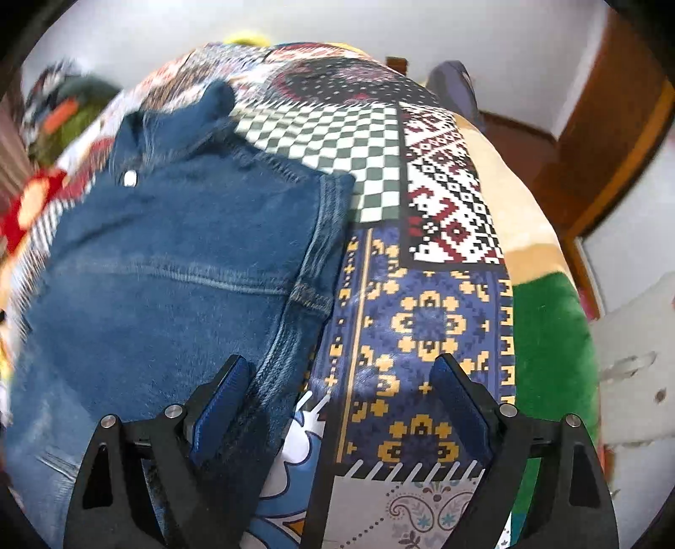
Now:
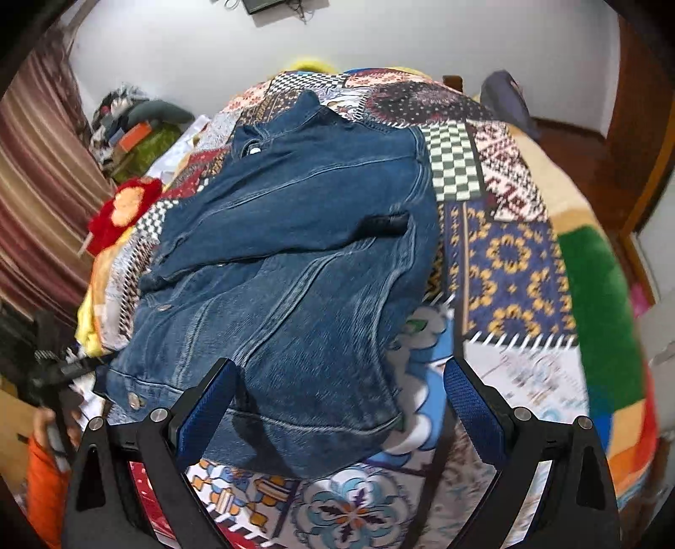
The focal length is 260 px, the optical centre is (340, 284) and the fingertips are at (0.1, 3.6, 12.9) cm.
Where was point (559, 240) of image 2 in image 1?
[514, 298]
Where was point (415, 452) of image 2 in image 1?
out of view
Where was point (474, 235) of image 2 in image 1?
[377, 288]
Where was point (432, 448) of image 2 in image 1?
out of view
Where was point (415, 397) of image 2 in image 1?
out of view
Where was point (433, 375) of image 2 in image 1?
[278, 533]
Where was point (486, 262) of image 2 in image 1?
[389, 340]
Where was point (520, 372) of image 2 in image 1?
[415, 524]
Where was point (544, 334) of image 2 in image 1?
[463, 461]
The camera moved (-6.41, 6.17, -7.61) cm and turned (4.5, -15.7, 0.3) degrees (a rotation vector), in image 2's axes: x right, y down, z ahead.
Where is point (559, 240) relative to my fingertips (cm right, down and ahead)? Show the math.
Match in image 1: (514, 298)
Lens distortion: too large to triangulate
Estimated depth ≈ 18.2 cm
Right of the camera ≈ 21.3 cm
Down from the camera ≈ -4.3 cm
From the fingertips = (right, down, depth) − fingertips = (21.3, -4.3, 18.2) − (0.1, 3.6, 12.9) = (21.2, -7.9, 5.3) cm
Would closing now pinch that exact spot? no
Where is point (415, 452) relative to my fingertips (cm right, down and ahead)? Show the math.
Match in image 1: out of view, so can't triangulate
Estimated depth ≈ 11.2 cm
Right of the camera ≈ 4.0 cm
Down from the camera ≈ 8.9 cm
From the fingertips = (right, down, depth) − fingertips = (4.0, 8.9, 11.2) − (0.1, 3.6, 12.9) = (3.9, 5.3, -1.7) cm
Would closing now pinch that exact spot? no
